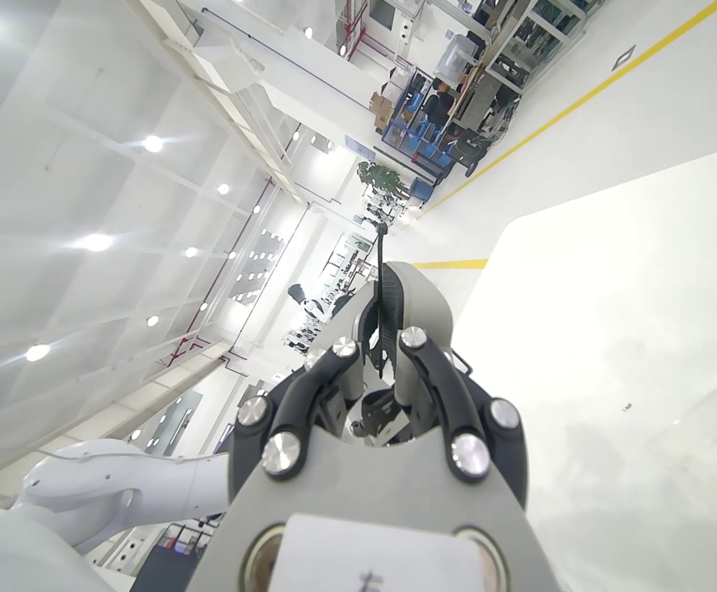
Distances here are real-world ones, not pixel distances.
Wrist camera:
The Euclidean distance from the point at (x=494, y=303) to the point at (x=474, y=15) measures 15.2 feet.
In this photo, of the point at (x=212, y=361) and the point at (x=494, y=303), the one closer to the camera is the point at (x=494, y=303).
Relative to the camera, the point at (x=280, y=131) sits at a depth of 20.5 feet.
